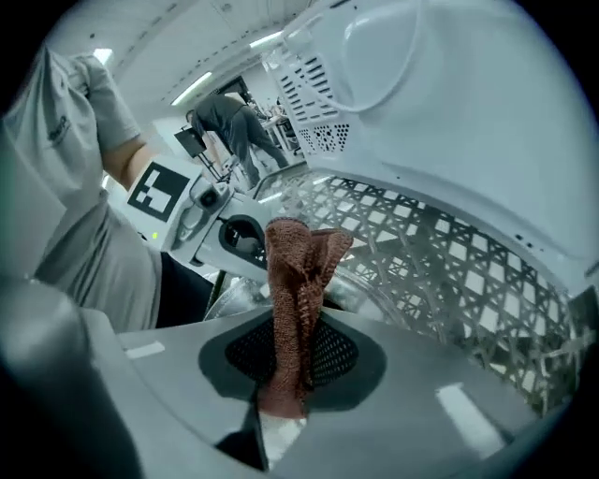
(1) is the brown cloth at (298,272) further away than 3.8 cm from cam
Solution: Yes.
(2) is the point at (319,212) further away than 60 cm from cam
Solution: No.
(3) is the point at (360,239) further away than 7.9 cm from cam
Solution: Yes.
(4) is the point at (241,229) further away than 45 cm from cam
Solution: No.
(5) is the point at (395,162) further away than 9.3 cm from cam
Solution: Yes.
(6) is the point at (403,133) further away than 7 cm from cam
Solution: Yes.
